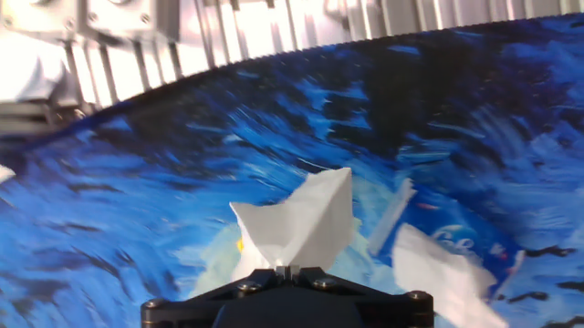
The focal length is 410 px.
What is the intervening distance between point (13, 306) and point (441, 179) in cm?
53.3

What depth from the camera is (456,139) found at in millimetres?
470

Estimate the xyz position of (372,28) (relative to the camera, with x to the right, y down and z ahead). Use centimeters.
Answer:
(8.7, -14.8, 46.4)

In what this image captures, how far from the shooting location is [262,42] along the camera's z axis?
468mm

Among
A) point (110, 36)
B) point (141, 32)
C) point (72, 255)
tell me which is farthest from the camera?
point (72, 255)

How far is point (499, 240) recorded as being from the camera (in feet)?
1.434

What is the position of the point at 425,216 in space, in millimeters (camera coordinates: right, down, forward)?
(138, 59, 437)

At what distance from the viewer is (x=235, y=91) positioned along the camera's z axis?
1.544 ft

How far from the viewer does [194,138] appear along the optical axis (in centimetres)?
47.6

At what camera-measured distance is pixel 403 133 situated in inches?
18.52

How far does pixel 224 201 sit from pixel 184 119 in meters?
0.105

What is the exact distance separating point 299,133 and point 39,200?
0.316m

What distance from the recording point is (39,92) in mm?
446

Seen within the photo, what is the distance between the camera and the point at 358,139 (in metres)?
0.472

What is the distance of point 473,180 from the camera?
0.473 meters

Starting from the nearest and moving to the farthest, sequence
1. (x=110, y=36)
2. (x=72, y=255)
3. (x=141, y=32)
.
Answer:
(x=141, y=32) → (x=110, y=36) → (x=72, y=255)

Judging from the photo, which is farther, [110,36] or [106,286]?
[106,286]

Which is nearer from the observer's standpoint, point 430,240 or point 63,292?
point 430,240

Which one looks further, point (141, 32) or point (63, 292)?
point (63, 292)

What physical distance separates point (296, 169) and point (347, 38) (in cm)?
16.0

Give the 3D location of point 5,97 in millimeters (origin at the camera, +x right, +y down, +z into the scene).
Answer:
(-307, -66, 437)

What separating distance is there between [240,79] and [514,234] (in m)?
0.361

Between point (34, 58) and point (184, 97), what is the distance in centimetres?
16.5
